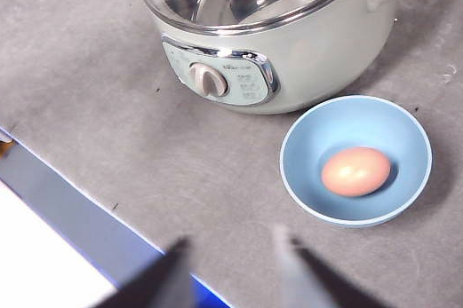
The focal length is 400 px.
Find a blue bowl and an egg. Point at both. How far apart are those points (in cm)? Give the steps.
Blue bowl: pixel (347, 122), depth: about 37.3 cm
Egg: pixel (355, 171), depth: about 34.5 cm
Offset in the image plane: about 4.6 cm
Depth offset = 37.3 - 34.5 = 2.8 cm
Total distance = sqrt(offset in the image plane^2 + depth offset^2) = sqrt(4.6^2 + 2.8^2) = 5.4 cm
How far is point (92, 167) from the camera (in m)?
0.476
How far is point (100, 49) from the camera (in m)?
0.570
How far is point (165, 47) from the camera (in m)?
0.384
